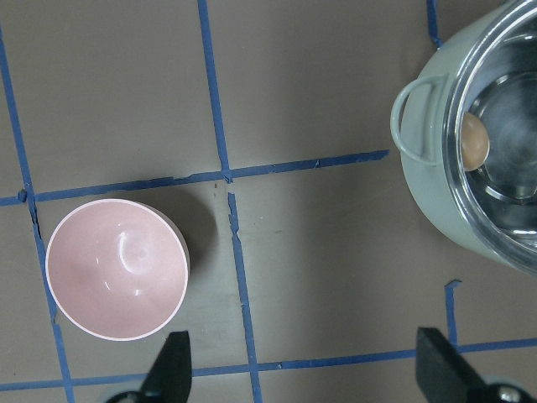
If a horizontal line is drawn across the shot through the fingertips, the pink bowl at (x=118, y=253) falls above it.
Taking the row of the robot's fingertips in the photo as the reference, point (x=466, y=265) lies above it.
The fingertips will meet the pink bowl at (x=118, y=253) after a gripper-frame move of 0.191 m left, 0.034 m down and 0.294 m forward.
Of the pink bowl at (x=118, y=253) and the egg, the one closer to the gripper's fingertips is the egg.
